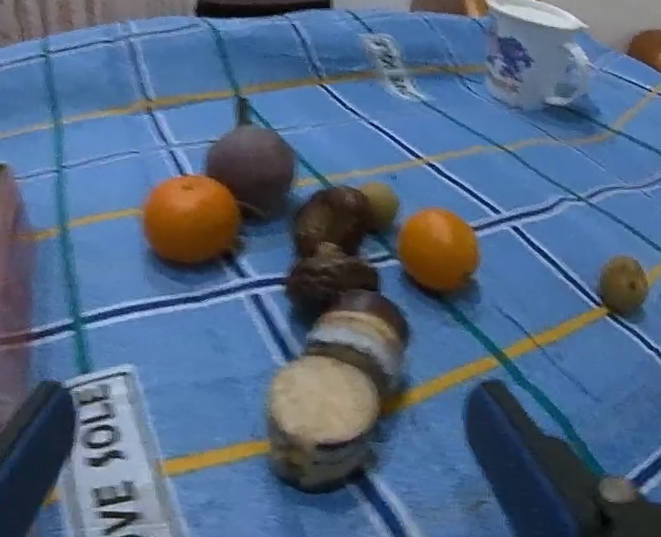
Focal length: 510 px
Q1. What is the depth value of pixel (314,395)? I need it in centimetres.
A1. About 14.7 cm

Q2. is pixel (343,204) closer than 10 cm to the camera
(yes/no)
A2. No

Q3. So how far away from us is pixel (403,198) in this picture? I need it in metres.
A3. About 0.292 m

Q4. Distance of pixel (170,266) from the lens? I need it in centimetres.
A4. About 23.0 cm

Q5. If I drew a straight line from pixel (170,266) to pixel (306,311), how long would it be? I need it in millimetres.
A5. About 73 mm

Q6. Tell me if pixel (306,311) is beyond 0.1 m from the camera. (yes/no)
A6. Yes

